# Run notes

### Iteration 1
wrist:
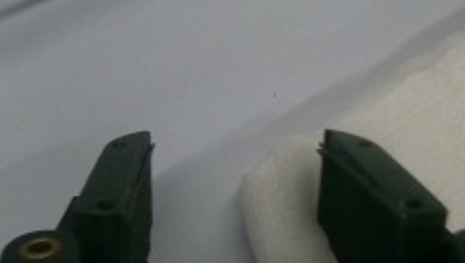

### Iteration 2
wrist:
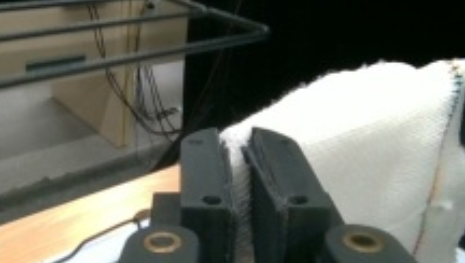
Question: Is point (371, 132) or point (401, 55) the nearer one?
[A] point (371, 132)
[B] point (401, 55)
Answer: A

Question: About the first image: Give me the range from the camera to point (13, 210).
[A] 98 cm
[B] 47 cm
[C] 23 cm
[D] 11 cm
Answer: D

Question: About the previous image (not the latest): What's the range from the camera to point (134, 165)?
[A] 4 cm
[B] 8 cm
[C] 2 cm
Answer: B

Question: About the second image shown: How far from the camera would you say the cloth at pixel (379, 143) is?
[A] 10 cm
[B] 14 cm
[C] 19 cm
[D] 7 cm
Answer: B

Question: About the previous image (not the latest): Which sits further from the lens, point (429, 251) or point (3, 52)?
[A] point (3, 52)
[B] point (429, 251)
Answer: A

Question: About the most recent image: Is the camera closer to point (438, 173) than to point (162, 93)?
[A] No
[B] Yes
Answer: B

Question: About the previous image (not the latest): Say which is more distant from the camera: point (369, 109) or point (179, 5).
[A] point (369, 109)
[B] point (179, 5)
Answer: B

